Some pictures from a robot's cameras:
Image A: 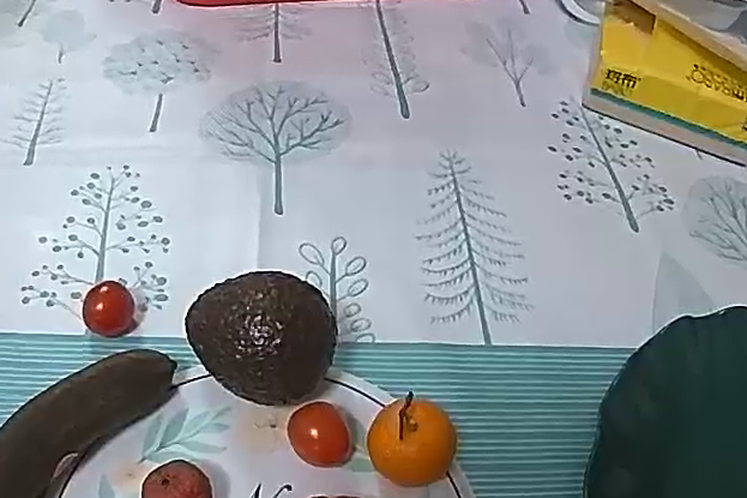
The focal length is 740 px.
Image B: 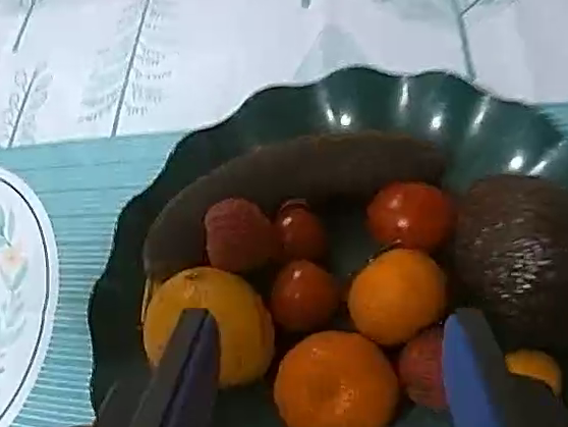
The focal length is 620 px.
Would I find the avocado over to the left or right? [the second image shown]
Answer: right
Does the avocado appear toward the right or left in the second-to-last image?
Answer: left
